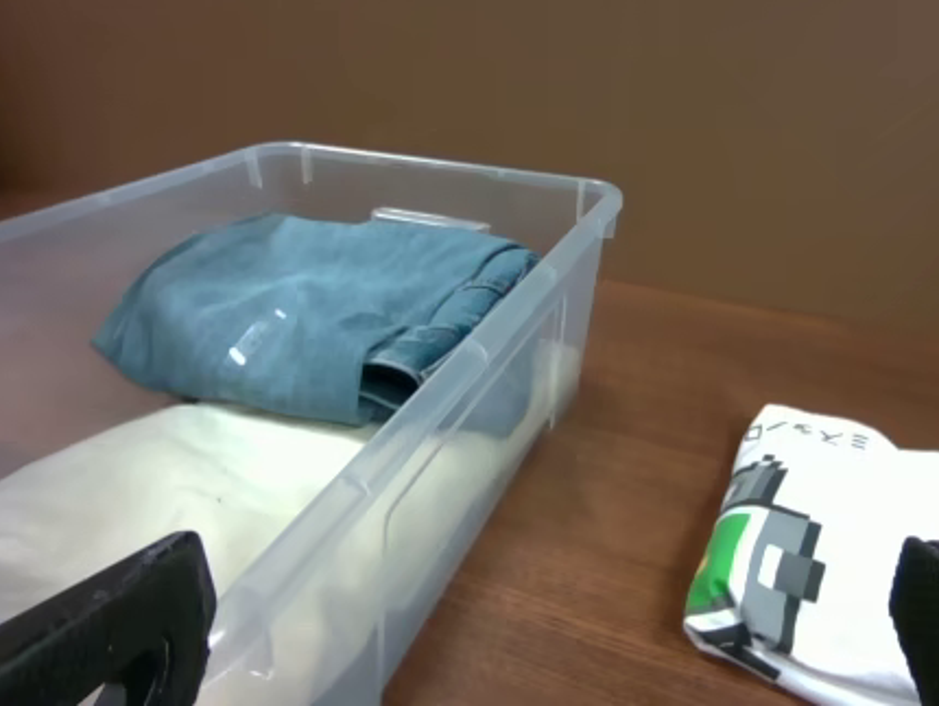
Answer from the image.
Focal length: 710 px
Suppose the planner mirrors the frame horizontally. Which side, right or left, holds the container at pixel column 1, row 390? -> Right
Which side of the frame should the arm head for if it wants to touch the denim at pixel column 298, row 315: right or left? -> Left
